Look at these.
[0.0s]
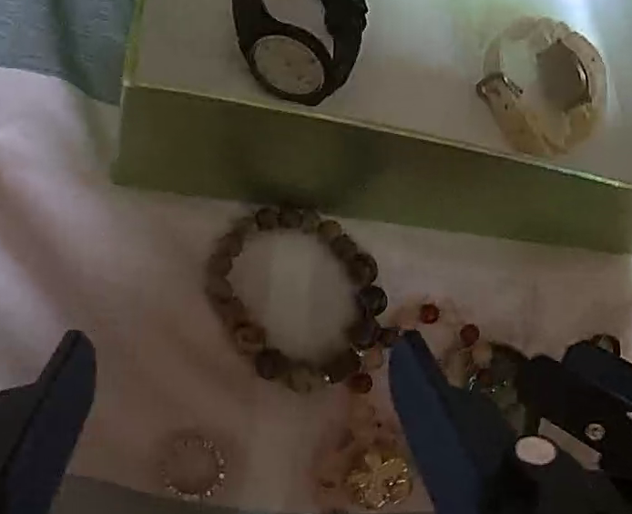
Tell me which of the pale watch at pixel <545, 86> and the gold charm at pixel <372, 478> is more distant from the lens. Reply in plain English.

Probably the pale watch.

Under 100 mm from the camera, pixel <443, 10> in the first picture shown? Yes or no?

No.

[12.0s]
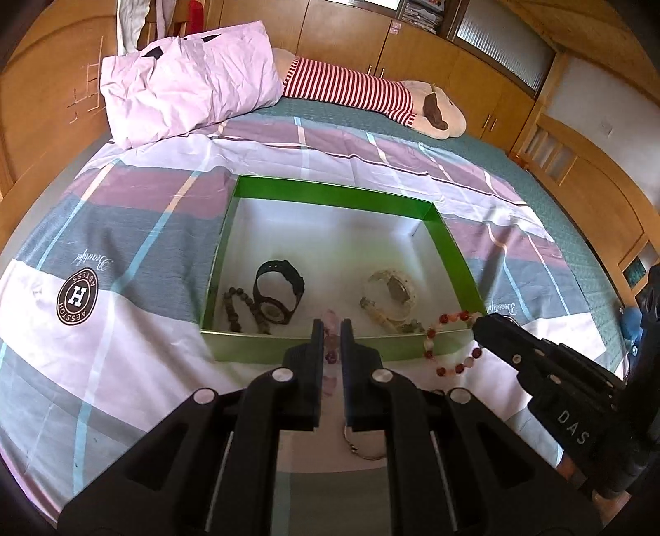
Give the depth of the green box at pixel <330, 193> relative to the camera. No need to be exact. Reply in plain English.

Looks like 322 mm.

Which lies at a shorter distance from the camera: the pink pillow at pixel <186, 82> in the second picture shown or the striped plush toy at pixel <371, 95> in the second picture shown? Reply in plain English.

Going with the pink pillow.

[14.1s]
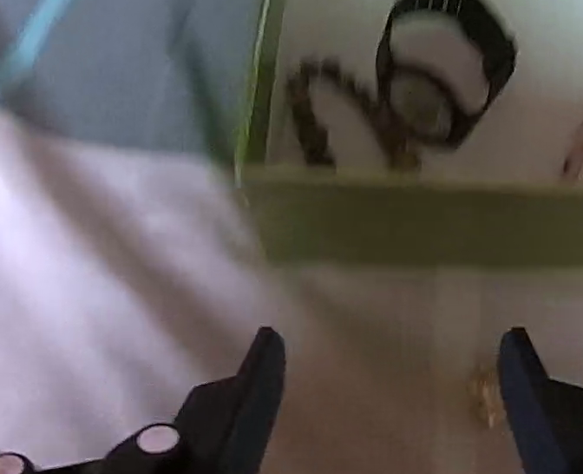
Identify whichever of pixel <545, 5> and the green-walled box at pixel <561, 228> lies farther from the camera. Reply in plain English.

That would be pixel <545, 5>.

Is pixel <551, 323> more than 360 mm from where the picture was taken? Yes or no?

No.

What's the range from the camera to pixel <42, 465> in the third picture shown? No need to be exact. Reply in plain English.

165 mm.

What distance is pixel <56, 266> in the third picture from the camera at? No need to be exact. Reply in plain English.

Close to 183 mm.

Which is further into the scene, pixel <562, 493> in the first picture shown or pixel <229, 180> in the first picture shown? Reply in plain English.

Pixel <229, 180> in the first picture shown.

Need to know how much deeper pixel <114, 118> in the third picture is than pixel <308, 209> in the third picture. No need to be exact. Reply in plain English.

Pixel <114, 118> in the third picture sits 72 mm further back.

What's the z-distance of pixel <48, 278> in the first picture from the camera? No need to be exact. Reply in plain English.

That's 163 mm.

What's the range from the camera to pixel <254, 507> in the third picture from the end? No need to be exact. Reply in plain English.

174 mm from the camera.

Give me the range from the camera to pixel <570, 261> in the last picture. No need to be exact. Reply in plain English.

Around 170 mm.

